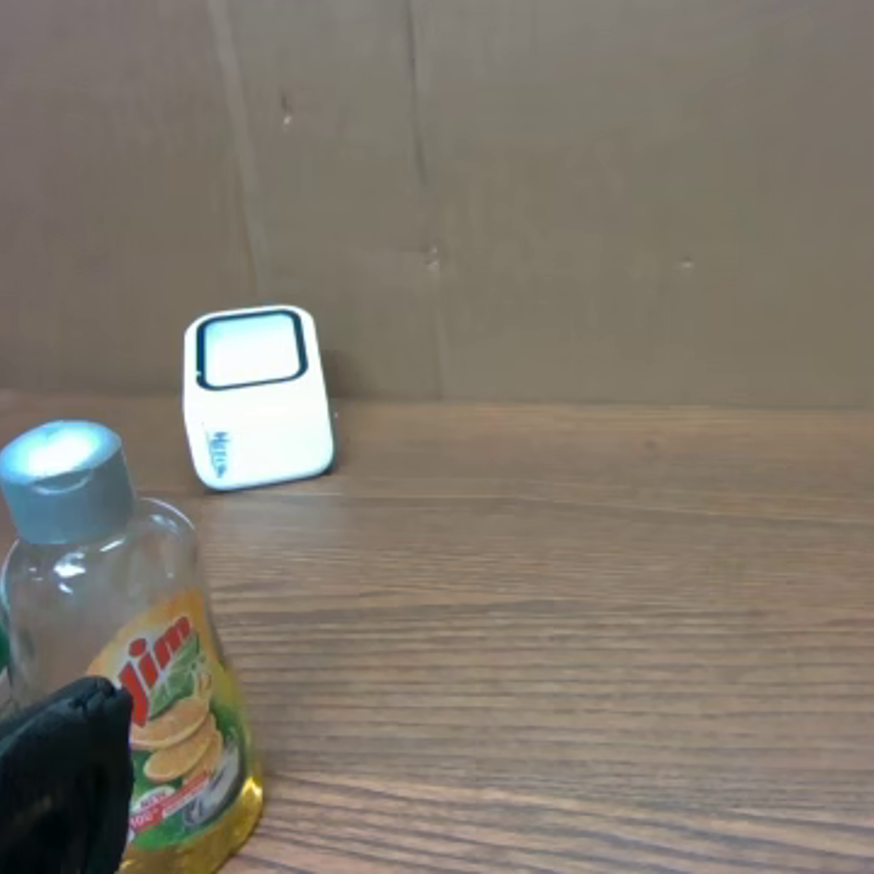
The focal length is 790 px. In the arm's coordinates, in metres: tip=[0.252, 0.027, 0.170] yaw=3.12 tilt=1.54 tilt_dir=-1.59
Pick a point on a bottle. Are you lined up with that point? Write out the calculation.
Bottle: pixel (103, 596)
Going straight down, the gripper lands: below the picture
Offset right in the picture: about -0.130 m
Offset up in the picture: about 0.111 m
Picture right, in the arm's axes = (cos(yaw), sin(yaw)) = (cos(3.12), sin(3.12)) = (-1.000, 0.022)
Picture up, in the arm's axes = (-sin(yaw), cos(yaw)) = (-0.022, -1.000)
Move = offset right * picture right + offset up * picture up = -0.130 * (-1.000, 0.022) + 0.111 * (-0.022, -1.000) = (0.128, -0.114) m
Target = tip + move = (0.252, 0.027) + (0.128, -0.114) = (0.380, -0.087) m
Distance to move = sqrt(0.128^2 + (-0.114)^2) = 0.171 m
Lined up (within 0.02 m)? 0.171 >= 0.02, so no
